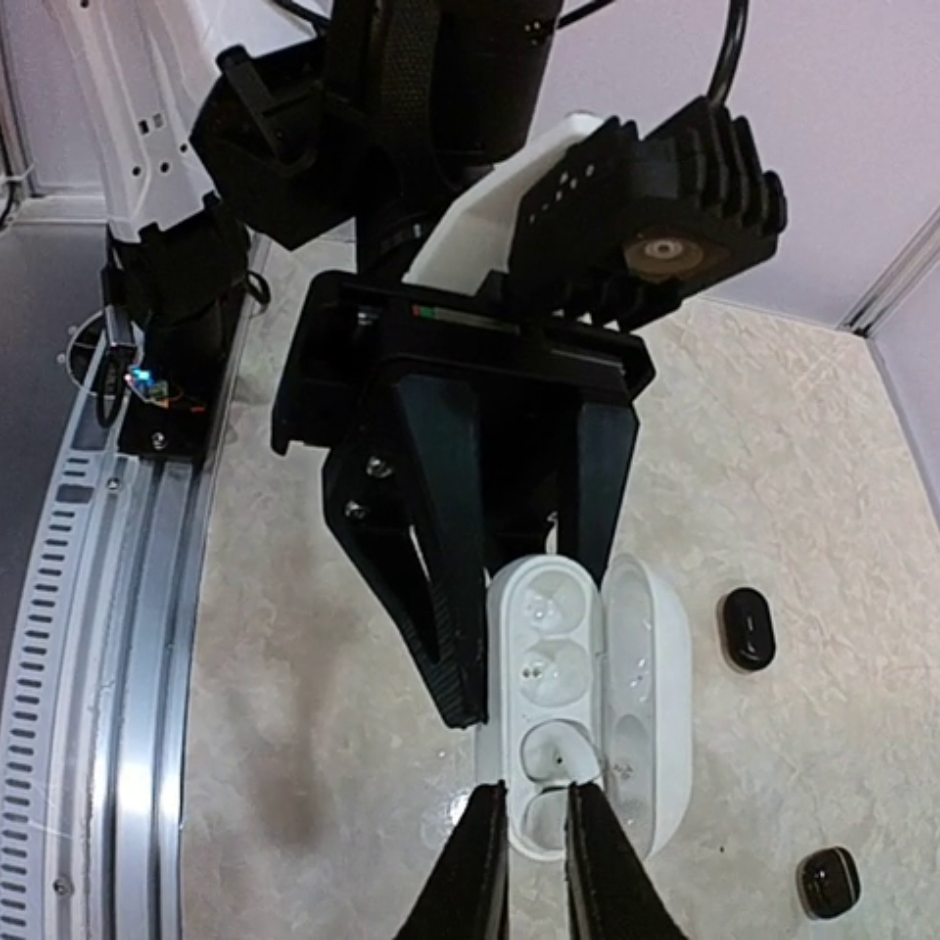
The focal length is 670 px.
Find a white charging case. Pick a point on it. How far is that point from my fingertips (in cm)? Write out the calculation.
Where the fingertips would meet: pixel (535, 811), depth ≈ 9.3 cm
White charging case: pixel (588, 704), depth ≈ 13.3 cm
Ahead = object depth − fingertip depth = 13.3 − 9.3 = 4.0 cm
Right of the fingertips ≈ 1.1 cm
Down from the fingertips ≈ -0.3 cm
Distance = √(ahead² + right² + down²) = √(4.0² + 1.1² + (-0.3)²) = 4.2 cm
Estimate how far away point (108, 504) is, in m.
0.407
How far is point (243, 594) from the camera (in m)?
0.408
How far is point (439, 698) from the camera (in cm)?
14.4
